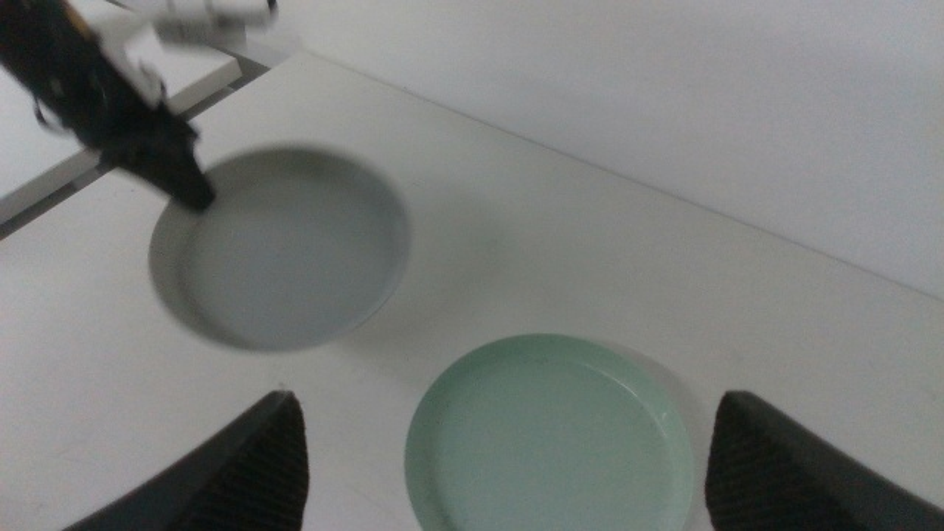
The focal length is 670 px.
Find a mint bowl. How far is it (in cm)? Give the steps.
Pixel: (549, 434)
Edges: (409, 432), (696, 432)
Apparent size = 696 - 409 = 287 px
Physical size ~ 19.9 cm
Depth = focal length * physical size / apparent size = 670 * 19.9 / 287 = 46.5 cm
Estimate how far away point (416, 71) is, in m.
0.735
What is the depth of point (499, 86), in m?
0.669
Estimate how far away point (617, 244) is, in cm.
58.4
